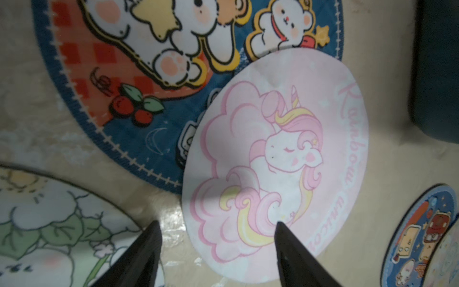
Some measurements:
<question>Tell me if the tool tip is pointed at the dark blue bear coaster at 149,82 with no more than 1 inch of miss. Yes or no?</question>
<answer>No</answer>
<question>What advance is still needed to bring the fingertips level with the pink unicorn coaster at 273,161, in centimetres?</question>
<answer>Around 3.7 centimetres</answer>
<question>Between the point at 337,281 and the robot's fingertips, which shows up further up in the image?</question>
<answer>The robot's fingertips</answer>
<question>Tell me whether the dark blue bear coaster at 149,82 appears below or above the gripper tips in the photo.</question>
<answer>Above</answer>
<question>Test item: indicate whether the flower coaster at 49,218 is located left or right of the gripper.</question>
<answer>Left</answer>
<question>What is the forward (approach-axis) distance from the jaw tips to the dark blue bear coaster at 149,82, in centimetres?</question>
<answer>Around 2.5 centimetres</answer>
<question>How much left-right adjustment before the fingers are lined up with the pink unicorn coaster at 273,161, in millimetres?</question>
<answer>Right: 36 millimetres</answer>
